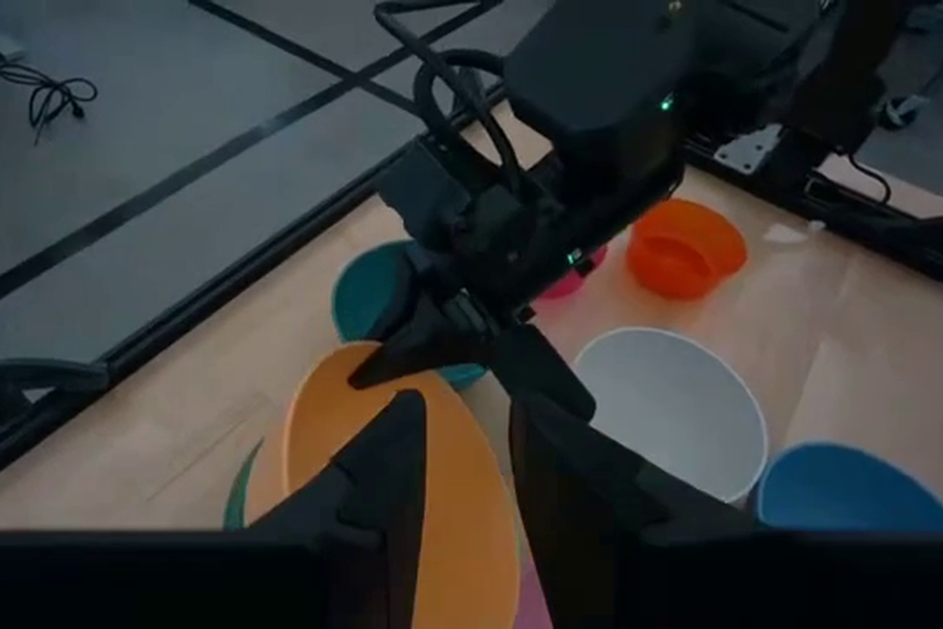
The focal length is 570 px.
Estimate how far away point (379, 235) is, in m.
0.61
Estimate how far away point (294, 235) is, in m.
0.58
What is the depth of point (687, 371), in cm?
46.7
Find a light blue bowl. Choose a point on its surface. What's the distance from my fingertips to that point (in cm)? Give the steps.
Where the fingertips would meet: at (473, 418), depth ≈ 11.0 cm
Light blue bowl: at (830, 488), depth ≈ 42.8 cm
Forward = object depth − fingertip depth = 42.8 − 11.0 = 31.8 cm
Right of the fingertips ≈ 30.3 cm
Down from the fingertips ≈ 11.0 cm
Straight-line distance = √(forward² + right² + down²) = √(31.8² + 30.3² + 11.0²) = 45.3 cm
